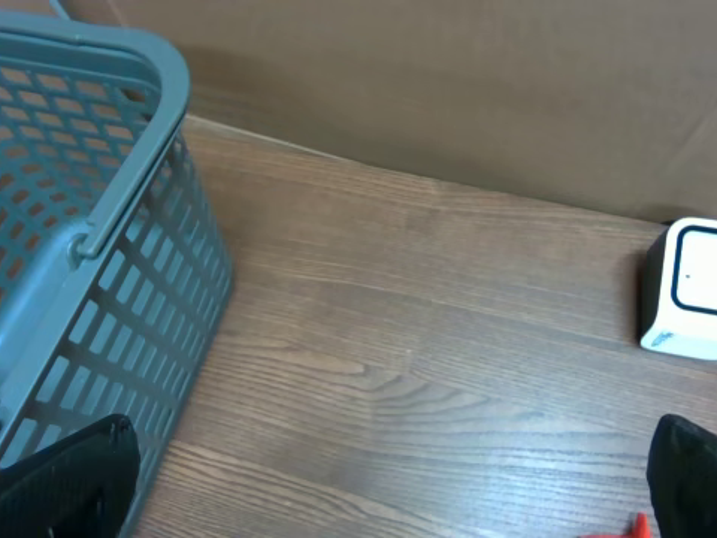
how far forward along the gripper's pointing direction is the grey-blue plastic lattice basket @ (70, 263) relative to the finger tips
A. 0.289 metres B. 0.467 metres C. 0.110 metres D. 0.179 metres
D.
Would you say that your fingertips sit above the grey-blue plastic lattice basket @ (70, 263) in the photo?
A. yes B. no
B.
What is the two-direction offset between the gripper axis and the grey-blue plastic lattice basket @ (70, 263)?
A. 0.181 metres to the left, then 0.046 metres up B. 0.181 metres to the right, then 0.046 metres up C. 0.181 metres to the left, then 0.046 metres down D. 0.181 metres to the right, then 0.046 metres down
C.
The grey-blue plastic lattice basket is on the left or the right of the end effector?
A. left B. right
A.
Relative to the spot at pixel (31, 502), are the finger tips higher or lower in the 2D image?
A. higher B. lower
A.
